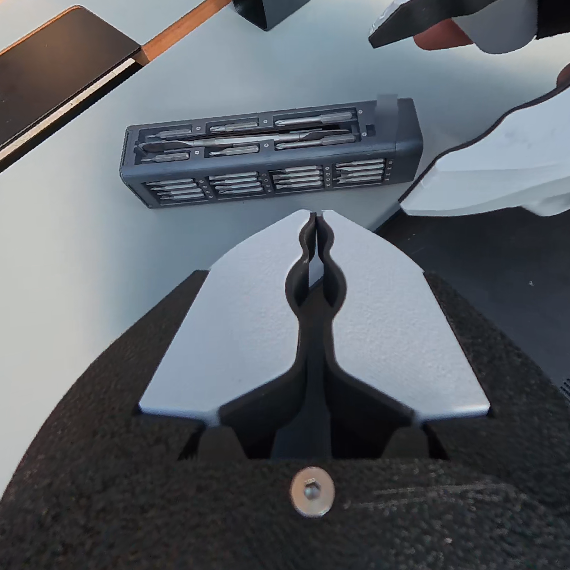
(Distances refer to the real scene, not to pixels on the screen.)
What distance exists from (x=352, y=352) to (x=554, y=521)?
0.04m

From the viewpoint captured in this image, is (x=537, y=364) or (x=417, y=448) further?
(x=537, y=364)

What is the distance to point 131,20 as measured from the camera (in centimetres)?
30.2

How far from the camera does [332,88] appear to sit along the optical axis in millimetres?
251

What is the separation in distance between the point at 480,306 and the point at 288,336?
142 millimetres

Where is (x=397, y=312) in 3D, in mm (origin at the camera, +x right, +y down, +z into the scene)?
(26, 6, 82)

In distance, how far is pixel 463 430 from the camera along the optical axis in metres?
0.06

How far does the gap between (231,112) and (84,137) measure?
0.11 meters

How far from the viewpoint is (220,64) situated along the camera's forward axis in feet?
0.90

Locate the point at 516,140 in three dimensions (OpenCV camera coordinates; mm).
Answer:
(67, -42, 96)

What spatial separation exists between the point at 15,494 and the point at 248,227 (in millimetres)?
181

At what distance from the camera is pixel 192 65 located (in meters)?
0.28

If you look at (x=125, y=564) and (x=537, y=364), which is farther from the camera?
(x=537, y=364)

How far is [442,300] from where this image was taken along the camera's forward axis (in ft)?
0.28

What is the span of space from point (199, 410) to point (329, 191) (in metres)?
0.18

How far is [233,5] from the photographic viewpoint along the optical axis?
0.29 metres

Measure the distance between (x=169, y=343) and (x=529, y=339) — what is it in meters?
0.17

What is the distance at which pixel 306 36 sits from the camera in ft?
0.89

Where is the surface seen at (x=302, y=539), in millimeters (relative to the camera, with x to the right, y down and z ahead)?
(3, 31, 49)

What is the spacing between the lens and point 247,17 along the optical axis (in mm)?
282
